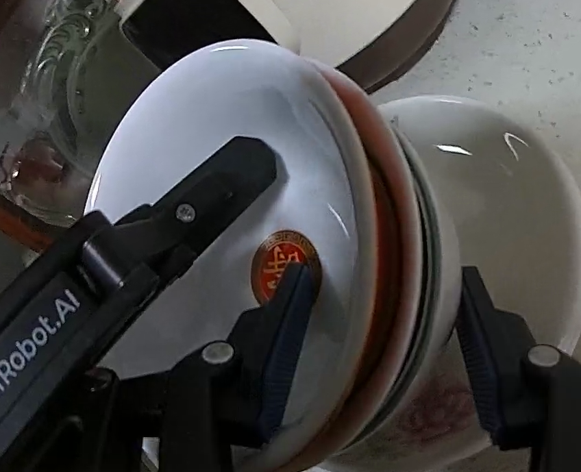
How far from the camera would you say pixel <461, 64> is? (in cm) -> 21.0 cm.
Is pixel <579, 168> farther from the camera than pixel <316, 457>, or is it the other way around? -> Pixel <579, 168>.
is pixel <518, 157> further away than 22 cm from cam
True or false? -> False.
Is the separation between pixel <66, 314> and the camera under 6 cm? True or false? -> False.
